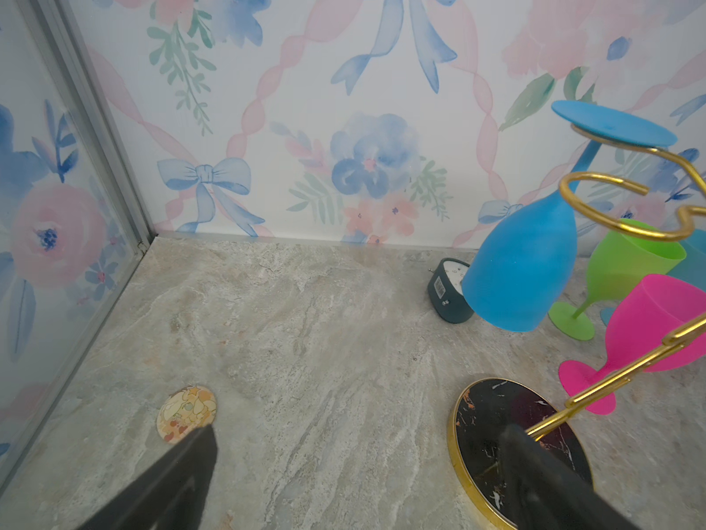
Input: If the robot picked up the small clock, which horizontal direction would it need to carry it to reach the round badge?
Output: left
Input: Determine whether the round badge is down or up from the small clock in the image.
Output: down
Input: Will the fingertips go beyond the round badge if the gripper is pushed forward 300 mm? (yes/no)
Output: yes
Input: Moving the gripper 200 mm ahead, are its fingertips left short of the small clock? (yes/no)
Output: yes
